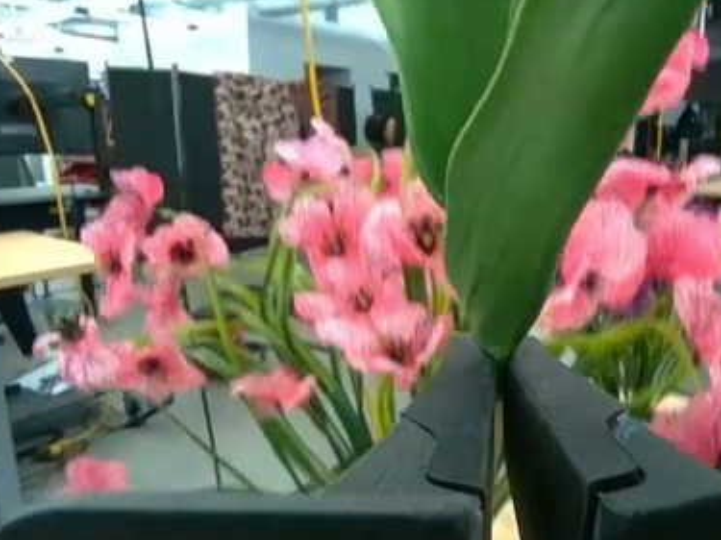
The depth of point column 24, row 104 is 95.0in.
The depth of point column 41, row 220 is 99.5in.
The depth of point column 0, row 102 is 93.4in.
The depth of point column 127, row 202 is 10.7in.
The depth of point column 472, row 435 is 2.7in.
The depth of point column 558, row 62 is 3.1in.
